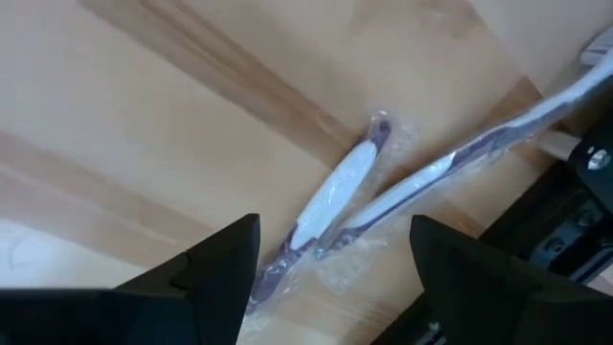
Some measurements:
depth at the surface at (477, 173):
15.8 cm
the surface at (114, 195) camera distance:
12.8 cm
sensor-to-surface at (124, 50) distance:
10.7 cm
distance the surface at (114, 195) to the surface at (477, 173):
17.0 cm
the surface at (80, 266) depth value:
14.0 cm
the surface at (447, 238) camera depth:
8.5 cm
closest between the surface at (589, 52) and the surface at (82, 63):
the surface at (82, 63)
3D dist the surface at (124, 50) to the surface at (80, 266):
9.9 cm
